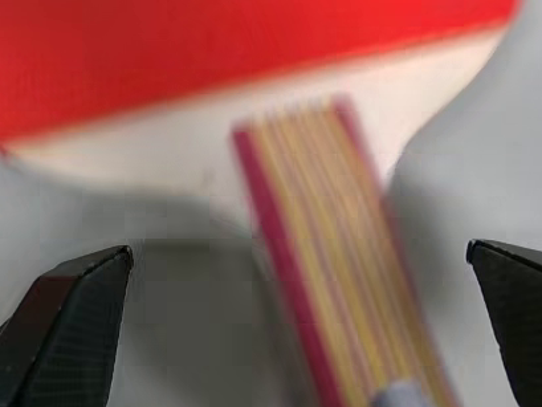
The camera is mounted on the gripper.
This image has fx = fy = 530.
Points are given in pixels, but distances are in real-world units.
Input: distance point 331,138 and point 134,165
Roughly is fine.
Output: ~0.04m
Input: Let me check the distance from point 131,220 to point 411,24. Roughly is fine.
Output: ~0.08m
Input: Tell me how far into the scene point 331,138 sits, measured from the camera. Roughly is fine.
Output: ~0.11m
Input: depth of point 501,304
Roughly is fine.
Output: ~0.09m
Input: Camera distance of point 276,222? Roughly is fine.
Output: ~0.11m
Input: How much distance separates the camera from point 363,118? Roughly is fine.
Output: ~0.11m
Input: What distance is there between point 276,222 and point 363,118? Roughly is fine.
Output: ~0.03m
